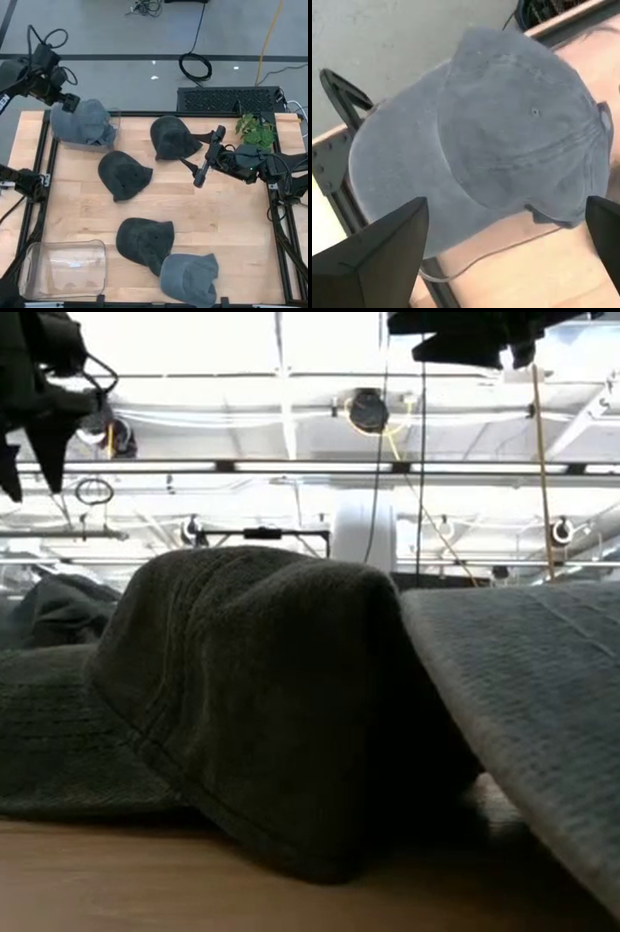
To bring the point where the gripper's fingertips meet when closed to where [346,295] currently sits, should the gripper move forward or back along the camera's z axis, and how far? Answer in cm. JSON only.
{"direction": "back", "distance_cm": 5.3}

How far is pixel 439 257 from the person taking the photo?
34.5cm

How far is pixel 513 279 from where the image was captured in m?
0.344

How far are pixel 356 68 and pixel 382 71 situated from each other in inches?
4.46

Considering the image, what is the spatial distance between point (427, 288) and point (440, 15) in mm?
1155

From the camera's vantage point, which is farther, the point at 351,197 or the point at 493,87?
the point at 351,197

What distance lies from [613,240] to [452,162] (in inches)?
5.99

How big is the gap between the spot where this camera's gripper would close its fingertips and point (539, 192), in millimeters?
118

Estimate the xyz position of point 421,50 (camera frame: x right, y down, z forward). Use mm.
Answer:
(-190, -439, 1193)

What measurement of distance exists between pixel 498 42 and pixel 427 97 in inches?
2.84

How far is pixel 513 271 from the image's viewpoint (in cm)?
34.4

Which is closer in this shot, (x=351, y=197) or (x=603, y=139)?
(x=603, y=139)

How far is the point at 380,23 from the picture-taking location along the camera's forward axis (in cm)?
120.2

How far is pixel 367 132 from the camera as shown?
0.751ft

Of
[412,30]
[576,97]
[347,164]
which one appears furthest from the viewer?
[412,30]

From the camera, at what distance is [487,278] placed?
344 millimetres

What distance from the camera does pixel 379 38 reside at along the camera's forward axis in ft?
3.934

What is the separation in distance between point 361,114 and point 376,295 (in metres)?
0.309

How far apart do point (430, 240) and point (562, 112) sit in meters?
0.149

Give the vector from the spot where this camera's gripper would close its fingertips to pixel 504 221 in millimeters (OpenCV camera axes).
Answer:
(33, 65, 237)

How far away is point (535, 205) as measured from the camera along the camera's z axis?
226mm

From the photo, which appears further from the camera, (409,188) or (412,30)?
(412,30)

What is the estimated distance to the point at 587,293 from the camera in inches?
13.47

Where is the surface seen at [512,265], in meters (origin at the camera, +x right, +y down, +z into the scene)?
(0.059, 0.141, 0.344)

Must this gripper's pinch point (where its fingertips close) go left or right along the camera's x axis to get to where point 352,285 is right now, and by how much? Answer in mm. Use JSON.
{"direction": "left", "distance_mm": 38}

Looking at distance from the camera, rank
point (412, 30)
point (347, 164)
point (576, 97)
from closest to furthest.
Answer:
point (576, 97) < point (347, 164) < point (412, 30)

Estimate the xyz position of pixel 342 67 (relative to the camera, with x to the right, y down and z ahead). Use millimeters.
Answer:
(-523, -364, 1197)
